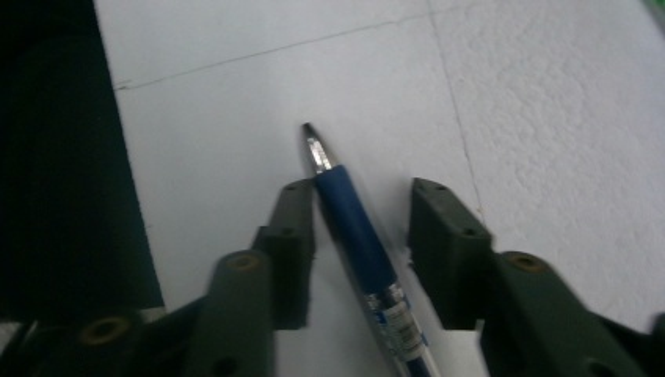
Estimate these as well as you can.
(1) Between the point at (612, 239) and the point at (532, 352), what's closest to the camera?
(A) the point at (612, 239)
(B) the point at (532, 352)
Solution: B
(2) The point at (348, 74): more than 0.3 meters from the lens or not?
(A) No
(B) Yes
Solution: A
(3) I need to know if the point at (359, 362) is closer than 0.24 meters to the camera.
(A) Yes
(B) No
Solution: A
